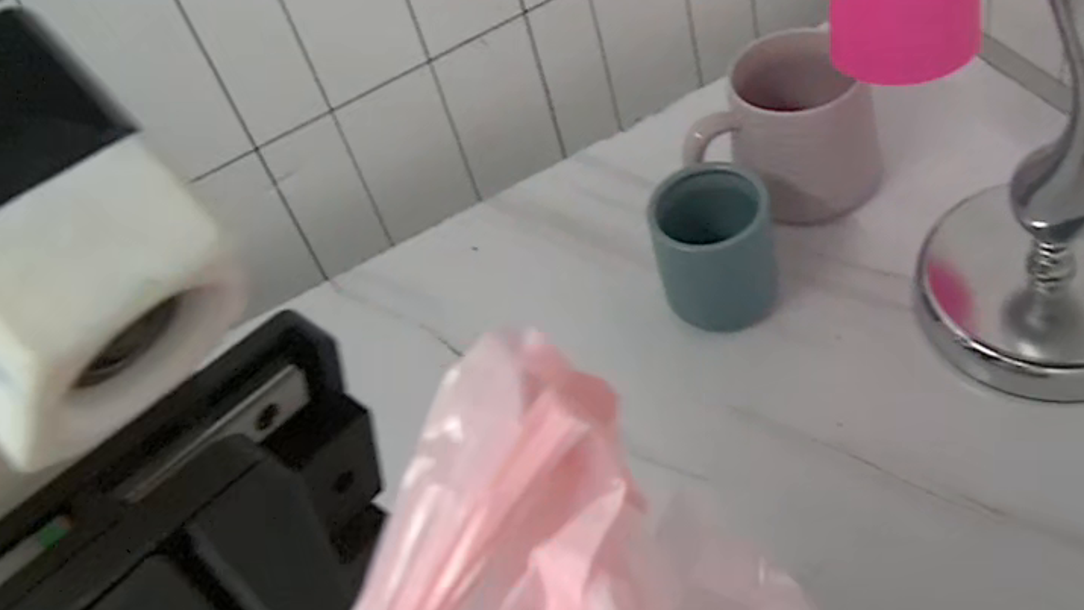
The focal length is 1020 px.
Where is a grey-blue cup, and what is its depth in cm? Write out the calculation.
Position in the image: (710, 246)
Opposite edges: (656, 256), (775, 241)
Apparent size = √((775 - 656)² + (256 - 241)²) = 120 px
Physical size ≈ 7.1 cm
Depth = focal length · physical size / apparent size = 1020 · 7.1 / 120 = 60.4 cm
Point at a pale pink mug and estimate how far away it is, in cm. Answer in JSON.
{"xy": [796, 120], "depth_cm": 63.8}
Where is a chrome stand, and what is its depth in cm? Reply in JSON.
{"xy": [1065, 207], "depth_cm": 53.8}
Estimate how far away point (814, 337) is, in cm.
62.8
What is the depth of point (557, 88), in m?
0.823
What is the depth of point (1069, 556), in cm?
50.1
